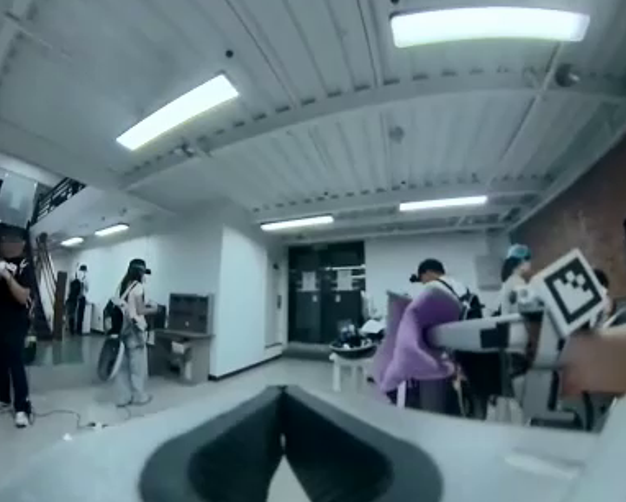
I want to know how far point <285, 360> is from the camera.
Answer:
4.79 m
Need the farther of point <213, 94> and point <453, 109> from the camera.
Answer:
point <453, 109>
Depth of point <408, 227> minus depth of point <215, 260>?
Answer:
1.18 m
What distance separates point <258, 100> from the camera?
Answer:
2.07 m
